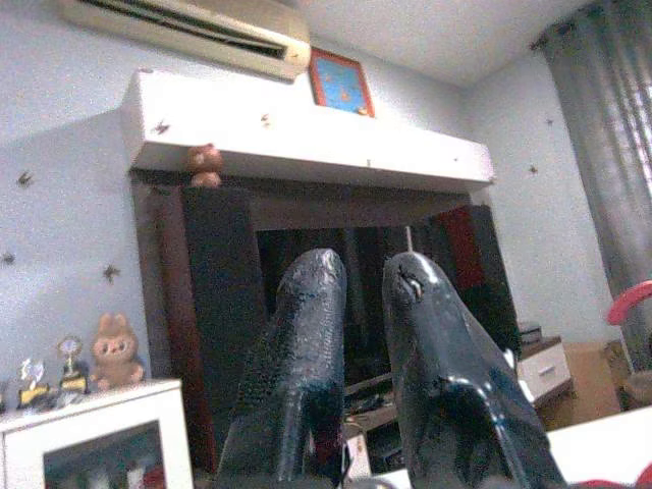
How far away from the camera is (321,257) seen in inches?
3.39

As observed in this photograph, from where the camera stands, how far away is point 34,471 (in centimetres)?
89.1

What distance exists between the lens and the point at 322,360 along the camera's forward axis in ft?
0.21

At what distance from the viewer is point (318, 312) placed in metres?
0.07

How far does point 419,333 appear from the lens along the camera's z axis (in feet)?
0.24

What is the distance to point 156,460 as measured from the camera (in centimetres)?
102.9

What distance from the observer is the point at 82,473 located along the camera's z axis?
37.46 inches

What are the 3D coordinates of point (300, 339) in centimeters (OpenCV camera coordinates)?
(-0.5, 1.5, 6.6)

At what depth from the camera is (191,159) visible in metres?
1.33

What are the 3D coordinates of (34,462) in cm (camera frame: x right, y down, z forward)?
(-63.8, 47.3, 89.4)

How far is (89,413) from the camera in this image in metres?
0.96
